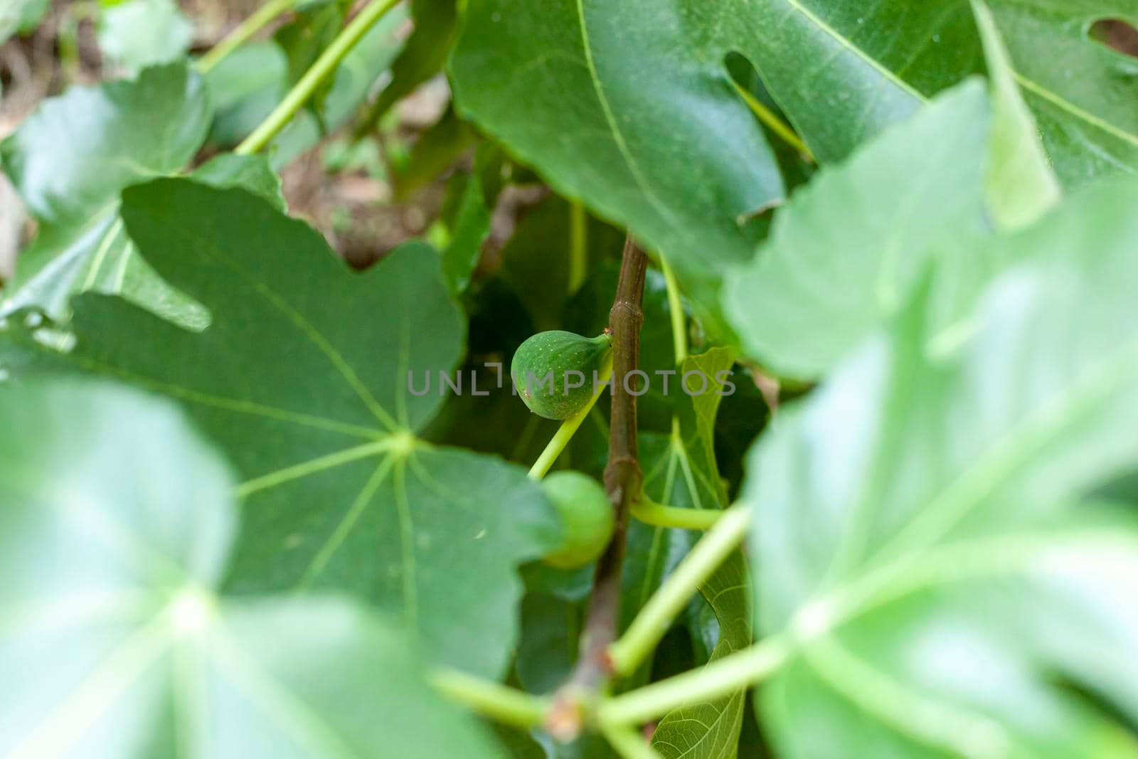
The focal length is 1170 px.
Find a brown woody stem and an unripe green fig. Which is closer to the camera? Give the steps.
Brown woody stem: pixel (619, 496), depth ≈ 30.7 cm
Unripe green fig: pixel (553, 369), depth ≈ 34.3 cm
Depths: 30.7 < 34.3
Answer: brown woody stem
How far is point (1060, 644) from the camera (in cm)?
20.5
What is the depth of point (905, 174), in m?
0.247
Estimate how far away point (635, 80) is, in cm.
32.6
